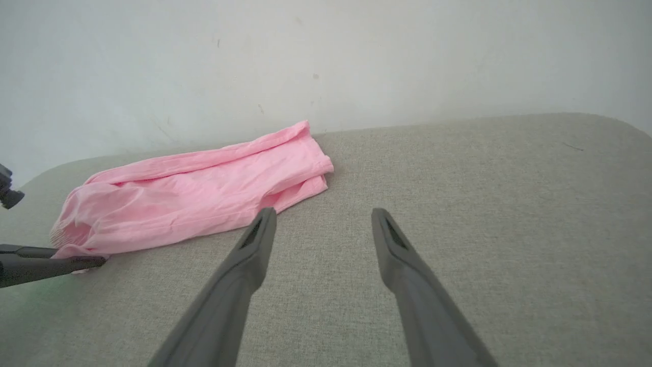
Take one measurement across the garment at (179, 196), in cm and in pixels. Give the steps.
Real span ≈ 32.9 cm
Edges: (52, 227), (330, 160)
Span in the image = √((330 - 52)² + (227 - 160)²) = 286 px
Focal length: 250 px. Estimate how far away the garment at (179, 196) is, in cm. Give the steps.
Distance = focal length · real span / span in the image = 250 · 32.9 / 286 = 28.8 cm
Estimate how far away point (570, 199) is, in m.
0.226
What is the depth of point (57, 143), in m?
0.686
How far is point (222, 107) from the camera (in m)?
0.524
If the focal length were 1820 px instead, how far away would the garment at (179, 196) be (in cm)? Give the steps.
Distance = focal length · real span / span in the image = 1820 · 32.9 / 286 = 209.4 cm
